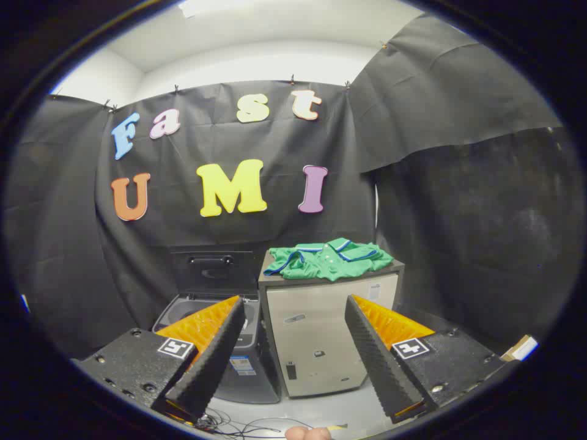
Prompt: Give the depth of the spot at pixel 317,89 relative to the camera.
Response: About 97.0 centimetres from the camera.

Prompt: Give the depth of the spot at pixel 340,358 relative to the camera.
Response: About 49.8 centimetres from the camera.

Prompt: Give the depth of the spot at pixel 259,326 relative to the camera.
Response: About 59.5 centimetres from the camera.

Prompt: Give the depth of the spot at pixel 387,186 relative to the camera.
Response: About 88.6 centimetres from the camera.

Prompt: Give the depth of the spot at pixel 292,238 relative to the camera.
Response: About 106.8 centimetres from the camera.

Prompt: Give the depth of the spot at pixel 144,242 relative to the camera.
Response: About 93.0 centimetres from the camera.

